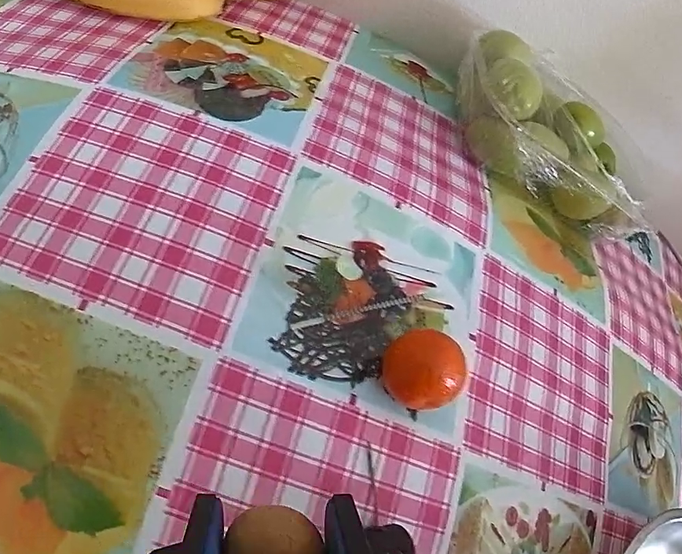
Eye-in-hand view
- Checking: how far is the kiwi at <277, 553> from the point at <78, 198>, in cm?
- 18.7 cm
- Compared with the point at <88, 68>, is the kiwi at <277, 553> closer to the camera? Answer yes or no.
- yes
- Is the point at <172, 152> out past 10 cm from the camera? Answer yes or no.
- yes
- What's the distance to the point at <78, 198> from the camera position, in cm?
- 20.4 cm
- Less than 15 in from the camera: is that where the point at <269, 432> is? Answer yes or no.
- yes
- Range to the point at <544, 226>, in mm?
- 342 mm
